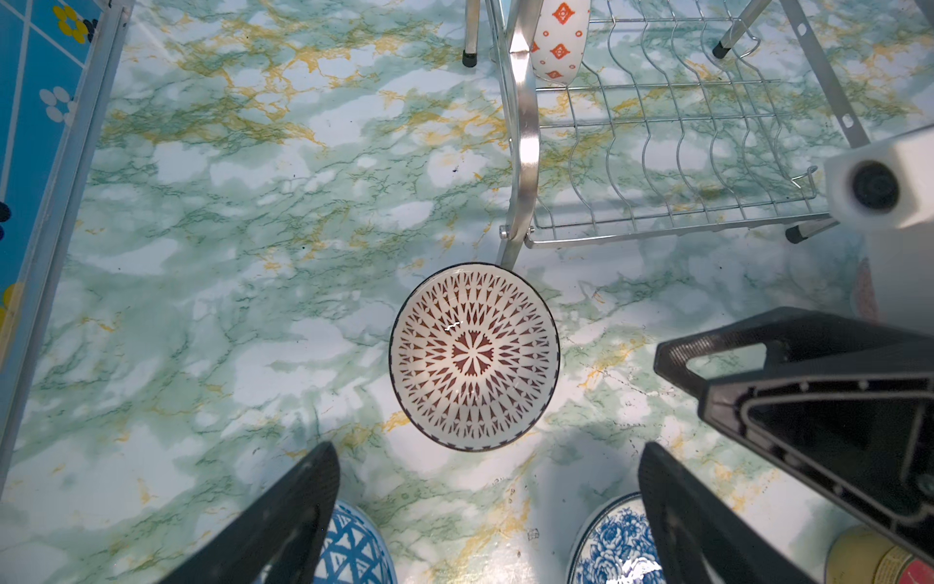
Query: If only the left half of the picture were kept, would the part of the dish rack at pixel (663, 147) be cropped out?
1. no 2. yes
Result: 2. yes
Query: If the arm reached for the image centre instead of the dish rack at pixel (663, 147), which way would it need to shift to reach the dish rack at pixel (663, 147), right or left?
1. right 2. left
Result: 1. right
